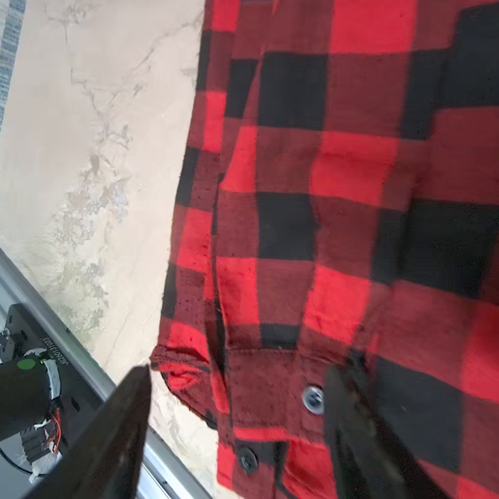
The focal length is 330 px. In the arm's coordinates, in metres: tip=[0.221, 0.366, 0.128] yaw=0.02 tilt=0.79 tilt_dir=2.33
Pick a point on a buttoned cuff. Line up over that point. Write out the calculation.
Buttoned cuff: at (275, 380)
Spot straight below the gripper: (334, 318)
Gap right in the image: about -0.030 m
Gap up in the image: about -0.032 m
Image right, in the arm's axes = (cos(yaw), sin(yaw)) = (cos(0.02), sin(0.02)) = (1.000, 0.020)
Image up, in the arm's axes = (-sin(yaw), cos(yaw)) = (-0.020, 1.000)
Move = gap right * image right + gap up * image up = -0.030 * (1.000, 0.020) + (-0.032) * (-0.020, 1.000) = (-0.029, -0.033) m
Goal = tip + move = (0.221, 0.366) + (-0.029, -0.033) = (0.192, 0.333) m
Length of the move = sqrt((-0.029)^2 + (-0.033)^2) = 0.044 m
Lined up before the move (within 0.02 m)? 0.044 >= 0.02, so no
